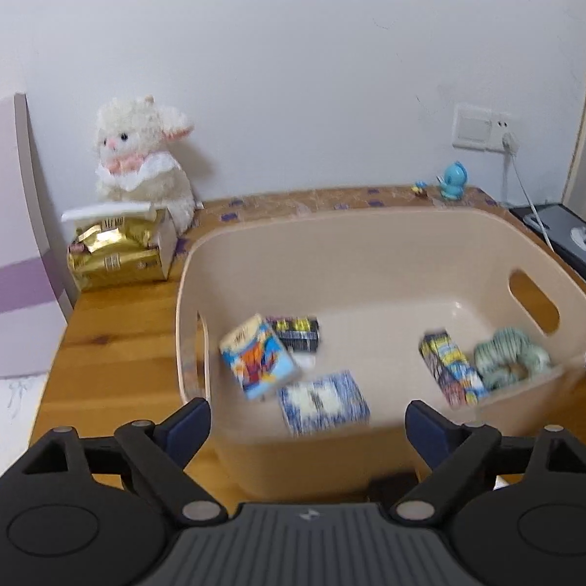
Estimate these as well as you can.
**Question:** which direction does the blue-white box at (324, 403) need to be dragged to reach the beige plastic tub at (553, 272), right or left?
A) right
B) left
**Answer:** A

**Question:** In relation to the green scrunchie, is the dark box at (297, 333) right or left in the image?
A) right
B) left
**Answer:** B

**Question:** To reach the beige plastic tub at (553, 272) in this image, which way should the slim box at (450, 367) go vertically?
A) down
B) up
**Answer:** B

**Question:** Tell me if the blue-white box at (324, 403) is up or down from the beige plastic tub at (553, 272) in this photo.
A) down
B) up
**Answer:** A

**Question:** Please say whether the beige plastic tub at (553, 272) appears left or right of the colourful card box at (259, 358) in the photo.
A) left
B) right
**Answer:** B

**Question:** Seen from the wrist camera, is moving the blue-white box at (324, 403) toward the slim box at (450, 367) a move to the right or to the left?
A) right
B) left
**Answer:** A

